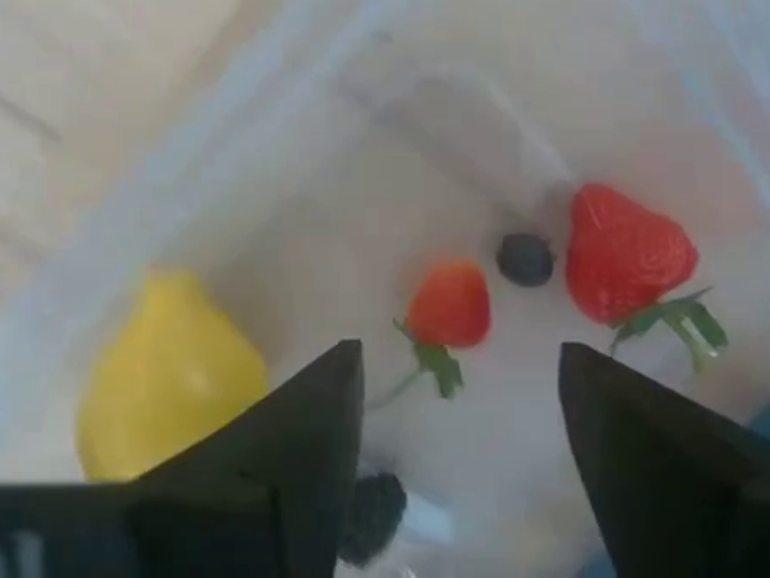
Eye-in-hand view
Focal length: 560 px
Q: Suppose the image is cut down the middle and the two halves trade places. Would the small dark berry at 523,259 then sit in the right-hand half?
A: no
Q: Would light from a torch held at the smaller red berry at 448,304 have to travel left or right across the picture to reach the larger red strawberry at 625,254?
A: right
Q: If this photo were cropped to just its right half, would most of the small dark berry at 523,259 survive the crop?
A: yes
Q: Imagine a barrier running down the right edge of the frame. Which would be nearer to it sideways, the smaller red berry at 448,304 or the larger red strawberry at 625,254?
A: the larger red strawberry
